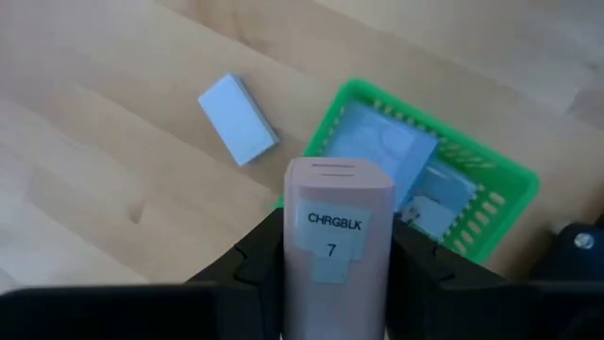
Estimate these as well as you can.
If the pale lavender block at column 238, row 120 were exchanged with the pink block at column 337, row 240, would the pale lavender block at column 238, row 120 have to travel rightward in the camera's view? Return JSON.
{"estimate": "yes"}

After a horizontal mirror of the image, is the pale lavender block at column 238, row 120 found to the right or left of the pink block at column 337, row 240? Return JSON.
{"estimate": "right"}

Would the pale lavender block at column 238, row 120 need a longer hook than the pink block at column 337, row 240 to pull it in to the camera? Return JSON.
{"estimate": "yes"}

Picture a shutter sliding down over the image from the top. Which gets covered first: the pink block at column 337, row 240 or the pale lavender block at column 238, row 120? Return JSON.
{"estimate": "the pale lavender block"}

